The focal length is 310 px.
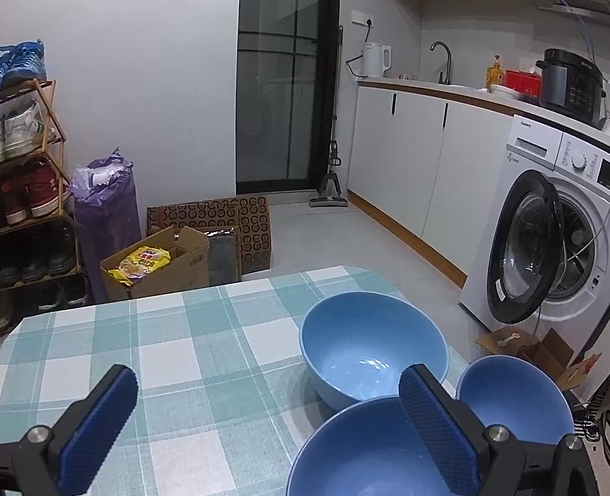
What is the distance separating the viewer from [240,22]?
4.720 feet

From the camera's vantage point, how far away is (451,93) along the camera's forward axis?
1241 mm

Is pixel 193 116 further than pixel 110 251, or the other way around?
pixel 193 116

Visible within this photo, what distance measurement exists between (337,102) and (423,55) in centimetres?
81.8

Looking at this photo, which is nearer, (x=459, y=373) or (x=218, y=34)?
(x=459, y=373)

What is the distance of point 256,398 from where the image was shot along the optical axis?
1.089 feet

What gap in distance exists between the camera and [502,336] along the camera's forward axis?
906 mm

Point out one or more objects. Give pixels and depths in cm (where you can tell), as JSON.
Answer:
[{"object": "purple bag", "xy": [108, 212], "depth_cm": 76.3}, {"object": "cardboard box", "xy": [164, 268], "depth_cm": 80.8}, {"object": "checked table", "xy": [169, 345], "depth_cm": 38.4}, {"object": "washing machine", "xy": [567, 243]}]

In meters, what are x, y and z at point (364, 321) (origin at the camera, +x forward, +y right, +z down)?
(0.393, 0.078, 0.093)

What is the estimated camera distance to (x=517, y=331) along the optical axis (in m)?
0.93

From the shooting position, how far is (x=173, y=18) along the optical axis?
2.697 feet

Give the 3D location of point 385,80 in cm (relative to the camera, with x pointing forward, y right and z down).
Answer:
(164.0, 49.9, -100.0)

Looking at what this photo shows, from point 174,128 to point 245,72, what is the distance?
844mm

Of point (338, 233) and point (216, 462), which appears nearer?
point (216, 462)

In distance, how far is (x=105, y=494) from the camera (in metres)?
0.18

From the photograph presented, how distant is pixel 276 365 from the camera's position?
38.1 cm

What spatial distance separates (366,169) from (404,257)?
0.69 m

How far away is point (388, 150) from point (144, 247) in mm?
1442
